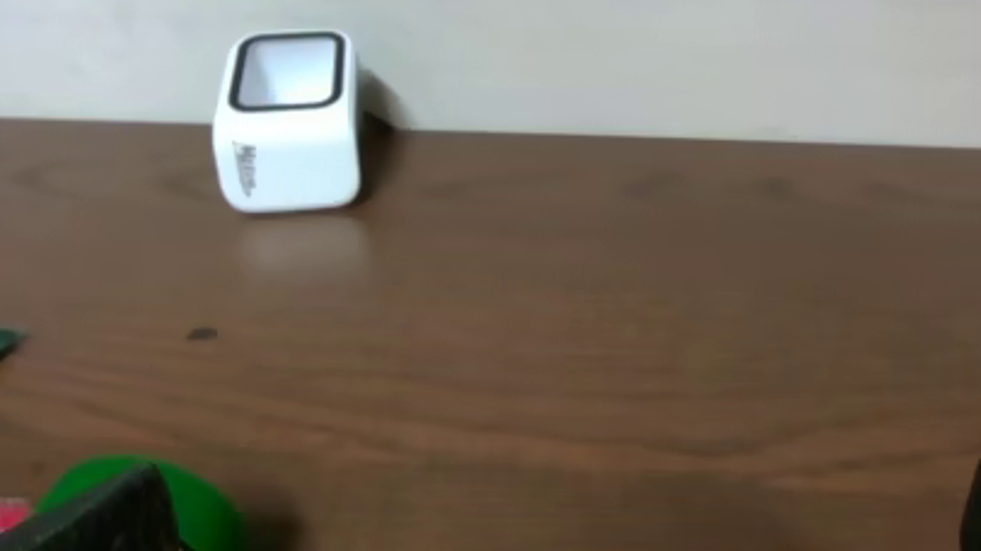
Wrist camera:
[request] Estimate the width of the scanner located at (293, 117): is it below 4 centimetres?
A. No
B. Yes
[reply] A
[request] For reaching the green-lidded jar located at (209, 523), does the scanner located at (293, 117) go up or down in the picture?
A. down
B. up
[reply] A
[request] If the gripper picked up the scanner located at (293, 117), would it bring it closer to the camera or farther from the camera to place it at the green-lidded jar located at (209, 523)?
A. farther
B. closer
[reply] B
